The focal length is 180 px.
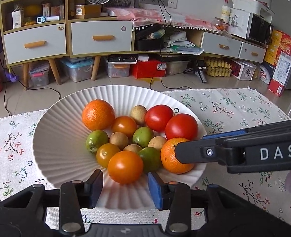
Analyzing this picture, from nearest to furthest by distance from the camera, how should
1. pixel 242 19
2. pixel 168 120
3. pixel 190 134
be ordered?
pixel 190 134 → pixel 168 120 → pixel 242 19

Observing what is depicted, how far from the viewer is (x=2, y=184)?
0.158 m

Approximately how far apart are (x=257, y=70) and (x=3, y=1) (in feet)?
7.287

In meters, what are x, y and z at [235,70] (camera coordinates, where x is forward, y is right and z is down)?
(1.549, 0.873, -0.468)

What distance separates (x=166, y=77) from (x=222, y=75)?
2.013 feet

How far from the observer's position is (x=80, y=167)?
0.180m

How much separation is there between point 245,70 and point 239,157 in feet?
5.799

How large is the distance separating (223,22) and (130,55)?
985 mm

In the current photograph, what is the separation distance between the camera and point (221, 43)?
4.180ft

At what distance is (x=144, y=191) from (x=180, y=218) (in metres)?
0.096

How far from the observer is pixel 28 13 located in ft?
2.500

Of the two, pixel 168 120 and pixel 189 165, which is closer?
pixel 189 165

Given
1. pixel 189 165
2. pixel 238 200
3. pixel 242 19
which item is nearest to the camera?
pixel 238 200

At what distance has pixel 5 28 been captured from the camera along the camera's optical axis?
0.685 meters

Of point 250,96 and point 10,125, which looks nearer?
point 10,125

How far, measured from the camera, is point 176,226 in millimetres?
59

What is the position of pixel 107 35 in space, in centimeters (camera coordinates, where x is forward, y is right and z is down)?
(95.0, -20.7, -48.1)

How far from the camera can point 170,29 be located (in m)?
1.120

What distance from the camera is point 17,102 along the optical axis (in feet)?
2.753

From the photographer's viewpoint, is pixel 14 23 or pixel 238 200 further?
pixel 14 23

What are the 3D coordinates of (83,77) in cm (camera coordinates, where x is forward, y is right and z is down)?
(108.7, -38.8, -26.9)

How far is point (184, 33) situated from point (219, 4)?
0.632m

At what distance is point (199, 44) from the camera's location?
1.225 metres
